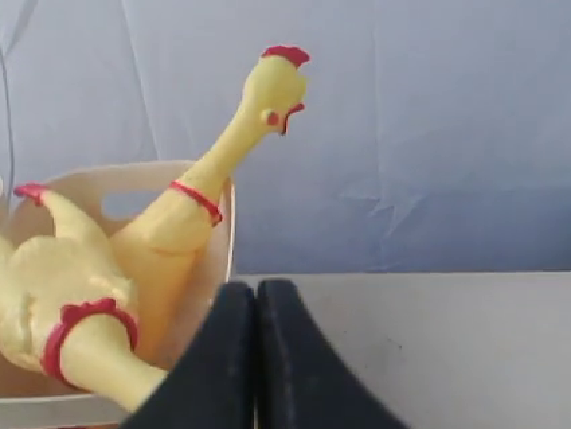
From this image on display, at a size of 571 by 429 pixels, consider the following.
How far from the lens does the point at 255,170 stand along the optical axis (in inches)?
29.21

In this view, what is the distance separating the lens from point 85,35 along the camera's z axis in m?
0.66

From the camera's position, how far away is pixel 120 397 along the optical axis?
0.33 meters

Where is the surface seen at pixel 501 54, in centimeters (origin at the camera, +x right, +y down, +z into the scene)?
(20.7, -15.4, 63.6)

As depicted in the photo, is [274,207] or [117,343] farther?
[274,207]

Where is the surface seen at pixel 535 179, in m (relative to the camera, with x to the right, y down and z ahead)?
(0.263, -0.038, 0.714)

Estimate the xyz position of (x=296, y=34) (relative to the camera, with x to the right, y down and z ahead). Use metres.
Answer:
(0.011, -0.178, 0.642)

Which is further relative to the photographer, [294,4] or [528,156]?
[528,156]

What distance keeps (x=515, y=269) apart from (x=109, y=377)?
57.1cm

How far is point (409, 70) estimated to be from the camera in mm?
654

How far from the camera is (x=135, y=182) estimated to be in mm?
574

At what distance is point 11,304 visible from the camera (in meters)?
0.38

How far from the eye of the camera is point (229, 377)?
0.09 meters

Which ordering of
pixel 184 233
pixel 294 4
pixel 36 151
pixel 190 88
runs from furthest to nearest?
pixel 36 151 → pixel 190 88 → pixel 294 4 → pixel 184 233

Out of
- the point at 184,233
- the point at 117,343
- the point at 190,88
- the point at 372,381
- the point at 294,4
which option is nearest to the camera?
the point at 117,343

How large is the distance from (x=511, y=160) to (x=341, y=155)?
0.573ft

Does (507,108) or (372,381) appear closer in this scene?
(372,381)

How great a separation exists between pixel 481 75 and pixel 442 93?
1.57 inches

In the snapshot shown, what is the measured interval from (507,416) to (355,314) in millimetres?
152

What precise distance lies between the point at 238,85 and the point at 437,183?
241mm

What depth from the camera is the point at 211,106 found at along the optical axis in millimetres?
698

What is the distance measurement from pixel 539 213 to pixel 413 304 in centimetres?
21.3

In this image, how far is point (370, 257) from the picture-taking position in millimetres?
797
